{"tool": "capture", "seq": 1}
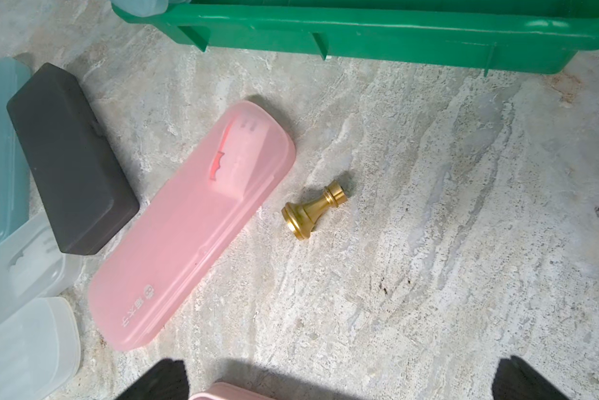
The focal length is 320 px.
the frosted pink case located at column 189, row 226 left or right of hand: left
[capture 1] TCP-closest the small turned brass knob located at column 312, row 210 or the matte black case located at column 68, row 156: the small turned brass knob
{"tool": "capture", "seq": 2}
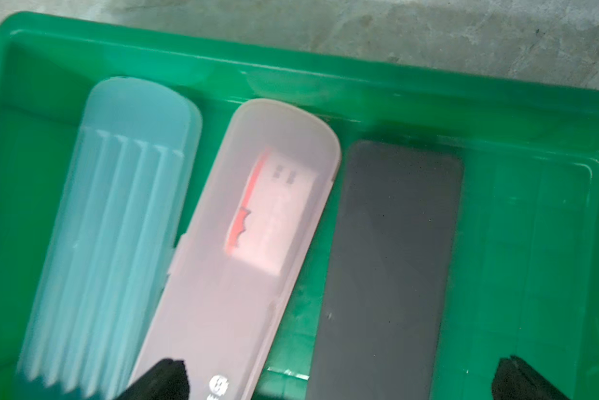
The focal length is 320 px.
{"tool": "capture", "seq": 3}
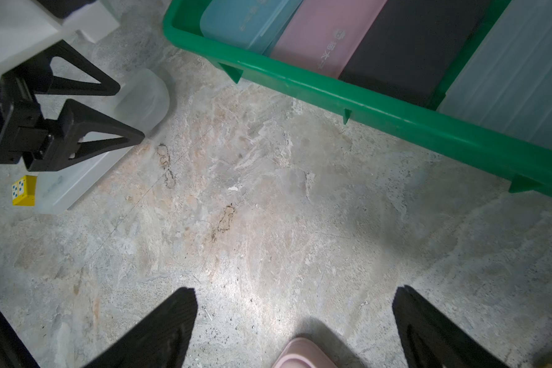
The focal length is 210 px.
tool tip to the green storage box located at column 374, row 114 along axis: 0.075 m
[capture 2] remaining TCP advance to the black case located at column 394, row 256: 0.090 m
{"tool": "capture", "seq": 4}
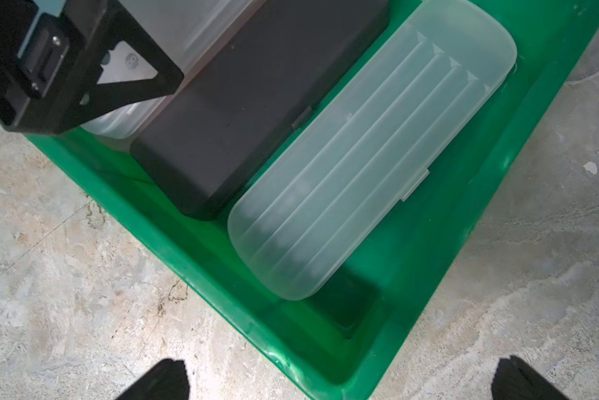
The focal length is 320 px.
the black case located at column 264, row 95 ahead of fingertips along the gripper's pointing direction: 0.162 m
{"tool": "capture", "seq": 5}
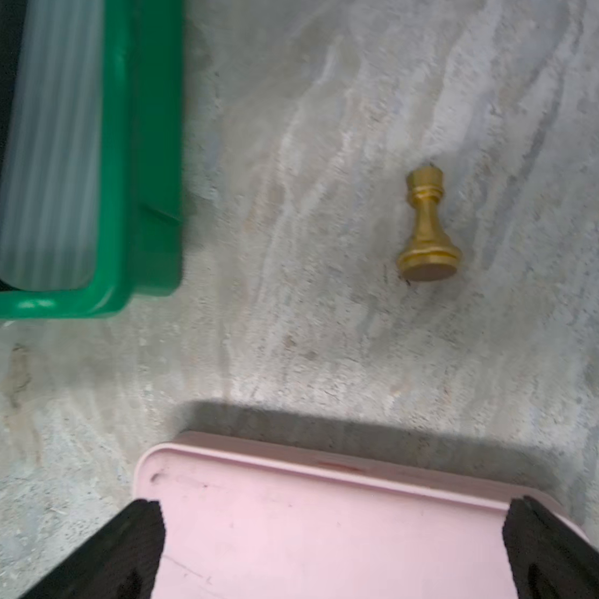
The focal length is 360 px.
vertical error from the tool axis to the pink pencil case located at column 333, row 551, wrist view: down by 0.090 m
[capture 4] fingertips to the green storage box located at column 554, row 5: right by 0.125 m, up by 0.093 m, forward by 0.149 m
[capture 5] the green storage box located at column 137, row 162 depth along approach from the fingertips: 0.101 m
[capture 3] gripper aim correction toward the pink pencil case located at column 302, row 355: right by 0.008 m, down by 0.085 m
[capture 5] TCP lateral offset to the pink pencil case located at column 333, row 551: right by 0.003 m
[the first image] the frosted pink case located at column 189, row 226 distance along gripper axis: 0.155 m
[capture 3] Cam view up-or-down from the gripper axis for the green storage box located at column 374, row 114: up
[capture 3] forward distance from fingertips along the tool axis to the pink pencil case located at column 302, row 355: 0.020 m
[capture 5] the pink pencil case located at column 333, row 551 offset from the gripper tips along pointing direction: 0.048 m
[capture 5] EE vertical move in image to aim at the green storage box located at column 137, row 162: up
